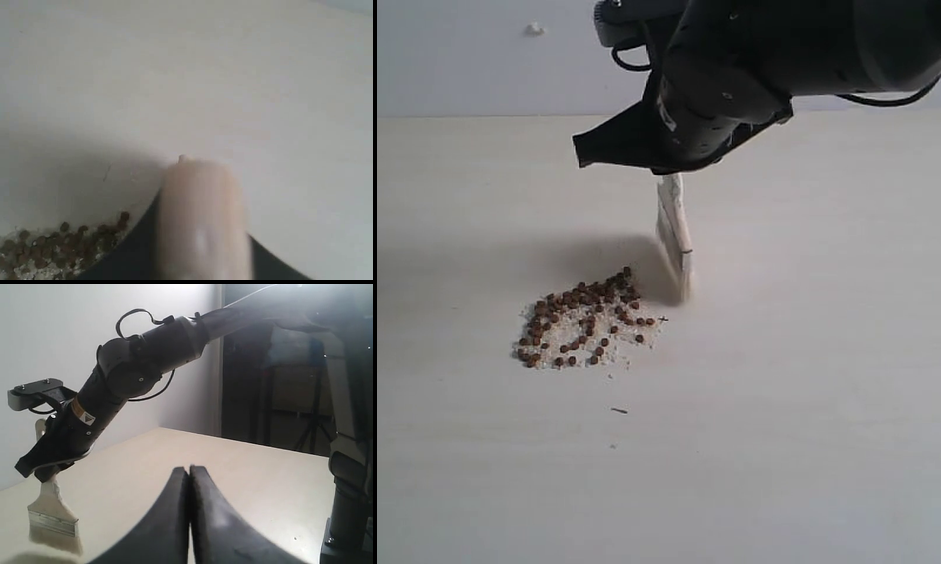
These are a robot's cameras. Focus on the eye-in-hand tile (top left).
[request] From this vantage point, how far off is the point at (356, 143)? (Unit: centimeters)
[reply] 30.7 cm
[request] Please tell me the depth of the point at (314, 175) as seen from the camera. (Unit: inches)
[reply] 11.4 in
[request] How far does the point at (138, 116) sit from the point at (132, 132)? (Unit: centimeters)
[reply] 1.9 cm
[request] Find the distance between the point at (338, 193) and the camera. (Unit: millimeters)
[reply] 286 mm
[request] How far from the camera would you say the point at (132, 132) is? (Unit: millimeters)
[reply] 296 mm
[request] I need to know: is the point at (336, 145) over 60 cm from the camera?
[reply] no
